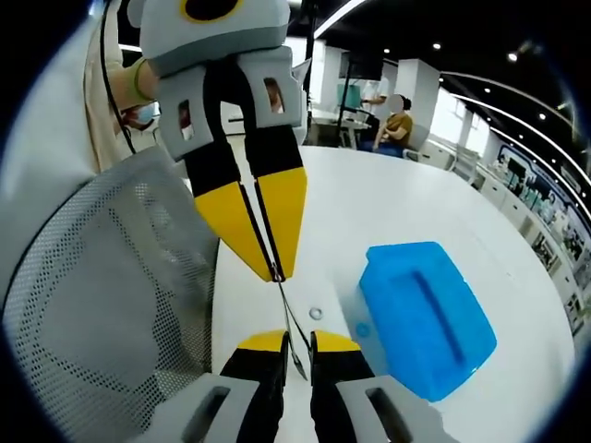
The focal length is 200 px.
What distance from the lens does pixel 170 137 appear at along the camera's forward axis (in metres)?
0.067

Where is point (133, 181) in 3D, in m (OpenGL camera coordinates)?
(-0.169, 0.056, -0.142)

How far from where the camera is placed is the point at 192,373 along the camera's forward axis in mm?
133

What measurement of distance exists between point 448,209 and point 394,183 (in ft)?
0.578

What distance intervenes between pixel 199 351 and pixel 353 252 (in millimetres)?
226

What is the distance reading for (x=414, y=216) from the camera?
1.186 ft

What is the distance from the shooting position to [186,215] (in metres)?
0.209

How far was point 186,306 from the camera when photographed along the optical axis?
17.6 centimetres

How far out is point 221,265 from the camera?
22.2 centimetres

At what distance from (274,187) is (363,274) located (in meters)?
0.168

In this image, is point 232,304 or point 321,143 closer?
point 232,304

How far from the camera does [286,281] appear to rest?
0.216m

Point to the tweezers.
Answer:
(283,297)

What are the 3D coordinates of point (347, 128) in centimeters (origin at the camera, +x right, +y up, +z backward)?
(57.2, 123.1, -194.5)

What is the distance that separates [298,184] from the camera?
0.255 ft

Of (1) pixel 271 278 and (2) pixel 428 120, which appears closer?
(1) pixel 271 278

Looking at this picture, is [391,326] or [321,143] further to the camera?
[321,143]

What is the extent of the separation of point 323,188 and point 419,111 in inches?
147.90
